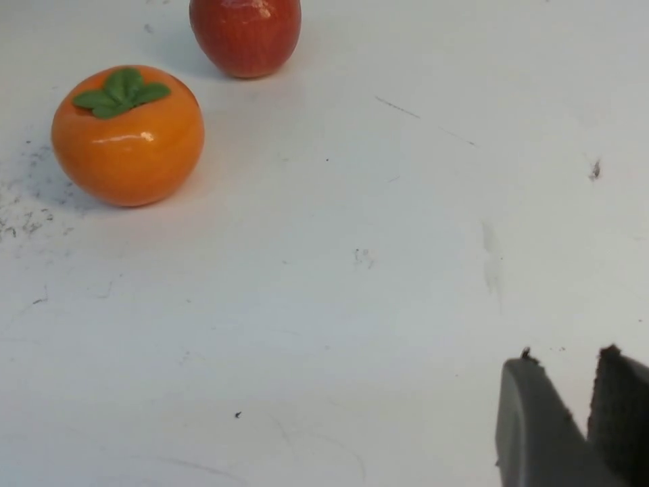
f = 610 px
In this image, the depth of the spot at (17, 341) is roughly 0.287 metres.
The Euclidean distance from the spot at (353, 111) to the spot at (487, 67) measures 0.114 metres.
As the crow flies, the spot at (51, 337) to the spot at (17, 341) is 0.016 metres.
